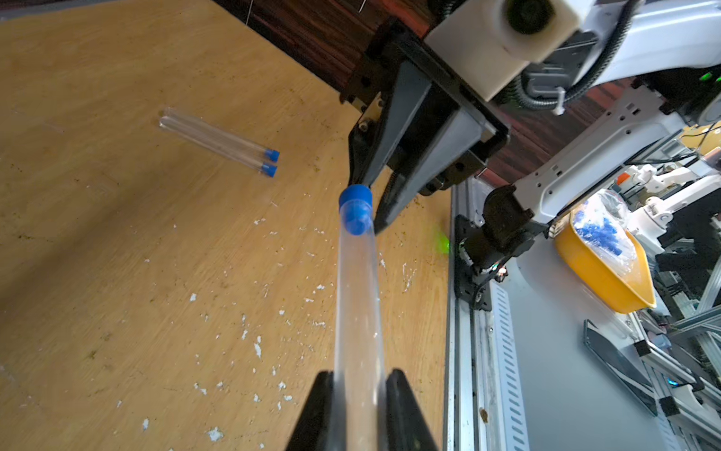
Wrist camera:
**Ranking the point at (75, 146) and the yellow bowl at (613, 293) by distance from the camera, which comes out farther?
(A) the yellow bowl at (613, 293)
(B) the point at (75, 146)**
A

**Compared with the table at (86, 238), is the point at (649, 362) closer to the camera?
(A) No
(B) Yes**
A

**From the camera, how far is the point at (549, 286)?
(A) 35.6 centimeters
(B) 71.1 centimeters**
B

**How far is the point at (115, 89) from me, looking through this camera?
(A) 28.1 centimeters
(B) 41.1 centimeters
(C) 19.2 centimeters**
B

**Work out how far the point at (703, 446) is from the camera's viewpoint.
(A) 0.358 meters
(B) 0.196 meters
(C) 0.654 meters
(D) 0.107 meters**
C

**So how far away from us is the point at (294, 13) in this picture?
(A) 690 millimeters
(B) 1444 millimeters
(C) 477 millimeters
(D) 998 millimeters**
A

